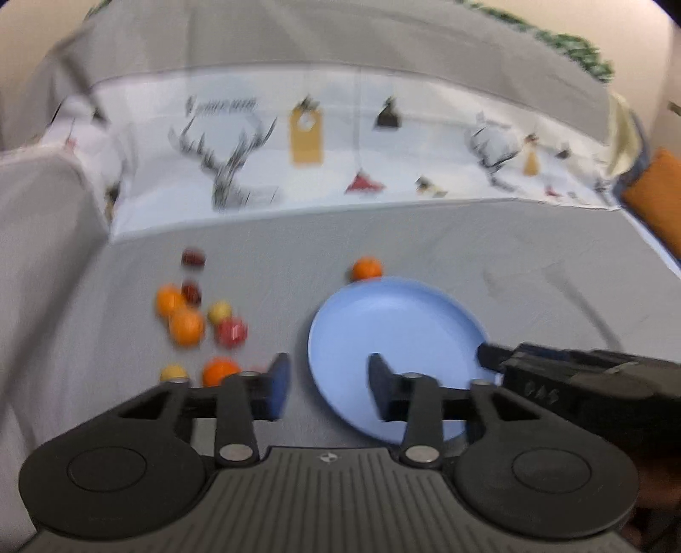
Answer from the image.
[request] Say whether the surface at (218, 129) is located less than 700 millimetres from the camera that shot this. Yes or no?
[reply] yes
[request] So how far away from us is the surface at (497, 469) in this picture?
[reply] 50 millimetres
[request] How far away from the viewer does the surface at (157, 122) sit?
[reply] 429 millimetres
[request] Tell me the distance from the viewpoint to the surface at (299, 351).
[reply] 319 millimetres
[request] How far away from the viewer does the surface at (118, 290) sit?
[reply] 341 millimetres
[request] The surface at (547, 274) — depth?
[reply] 459 millimetres
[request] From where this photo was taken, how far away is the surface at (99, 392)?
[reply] 243 millimetres
